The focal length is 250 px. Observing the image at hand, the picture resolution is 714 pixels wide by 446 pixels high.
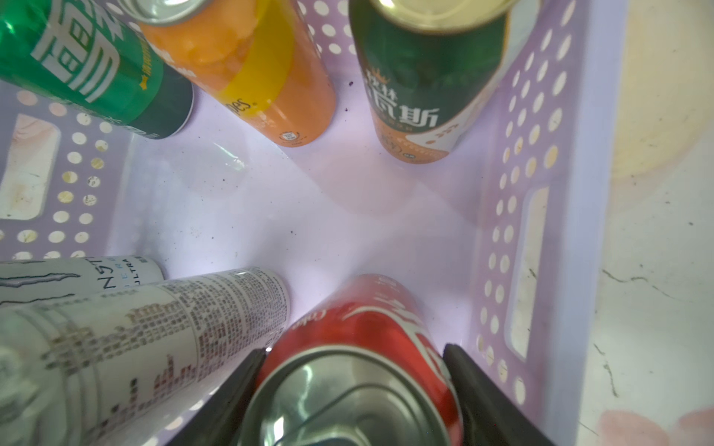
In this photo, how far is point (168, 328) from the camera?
3.70 inches

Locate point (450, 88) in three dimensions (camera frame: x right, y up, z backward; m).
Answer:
(0.033, 0.041, -0.086)

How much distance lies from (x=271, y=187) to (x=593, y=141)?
0.189 meters

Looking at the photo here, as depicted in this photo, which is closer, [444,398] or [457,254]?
[444,398]

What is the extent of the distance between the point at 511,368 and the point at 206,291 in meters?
0.145

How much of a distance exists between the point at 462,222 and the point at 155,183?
26.1cm

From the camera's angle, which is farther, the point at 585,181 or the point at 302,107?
the point at 302,107

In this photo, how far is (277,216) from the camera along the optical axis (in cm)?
19.8

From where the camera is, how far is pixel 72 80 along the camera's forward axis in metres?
0.147

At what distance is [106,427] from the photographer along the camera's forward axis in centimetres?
7.0

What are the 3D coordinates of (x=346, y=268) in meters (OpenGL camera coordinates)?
(-0.006, -0.034, -0.184)

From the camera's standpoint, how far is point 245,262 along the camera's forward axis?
0.201m

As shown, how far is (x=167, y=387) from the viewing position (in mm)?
89

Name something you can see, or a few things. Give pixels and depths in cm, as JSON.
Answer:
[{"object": "red can", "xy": [367, 320], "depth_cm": 7.7}]

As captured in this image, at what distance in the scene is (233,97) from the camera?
12.2 cm

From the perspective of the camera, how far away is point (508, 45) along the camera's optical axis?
0.252ft

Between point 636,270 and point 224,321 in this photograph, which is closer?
point 224,321

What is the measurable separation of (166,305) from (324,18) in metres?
0.167
